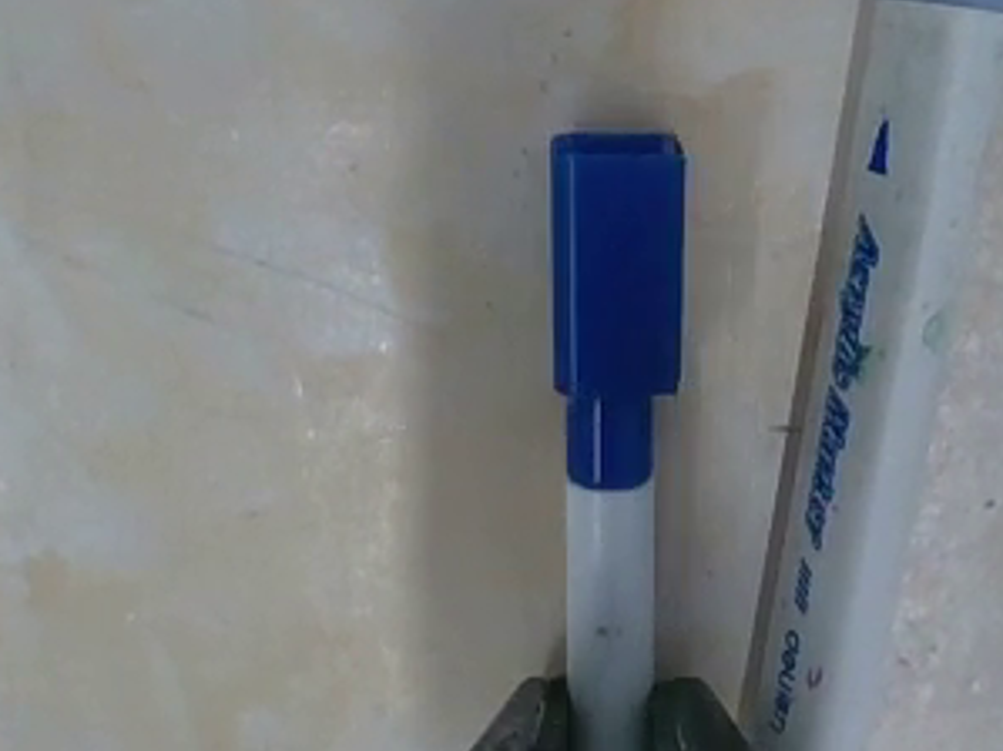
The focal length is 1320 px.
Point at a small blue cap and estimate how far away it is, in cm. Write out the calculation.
Pixel: (615, 179)
Edges: (617, 135), (617, 487)
Size in the image = 487 - 135 = 352 px
Physical size ≈ 3.3 cm
Distance = focal length · physical size / size in the image = 1320 · 3.3 / 352 = 12.4 cm
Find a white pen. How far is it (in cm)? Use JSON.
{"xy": [940, 135], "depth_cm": 11.8}
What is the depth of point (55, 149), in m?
0.125
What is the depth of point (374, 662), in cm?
14.9
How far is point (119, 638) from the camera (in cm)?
14.6
